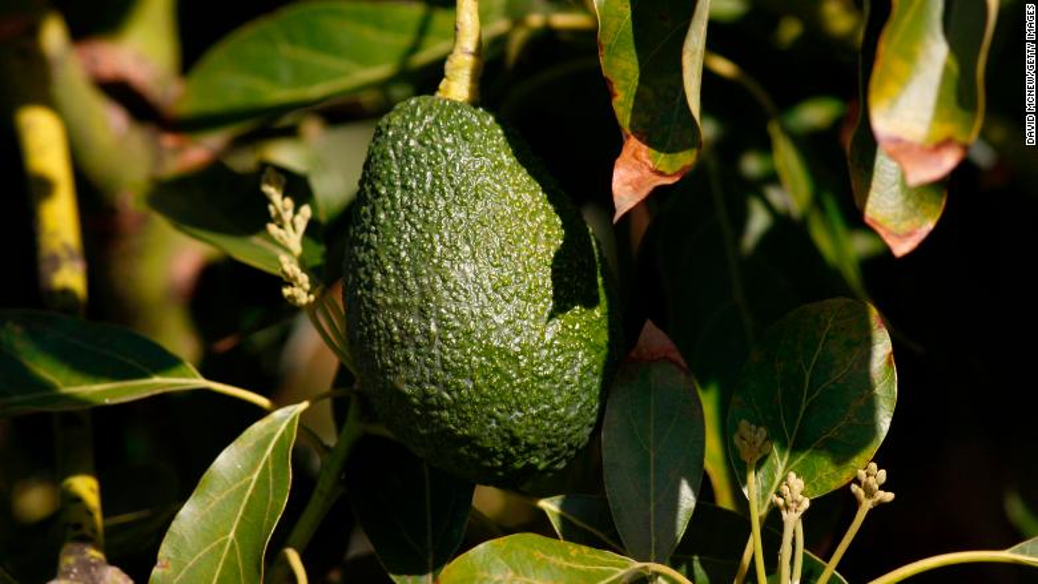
the green avocado fruit width estimate: 6.9 cm
the green avocado fruit measured length: 10.3 cm
camera depth of the green avocado fruit: 45.4 cm
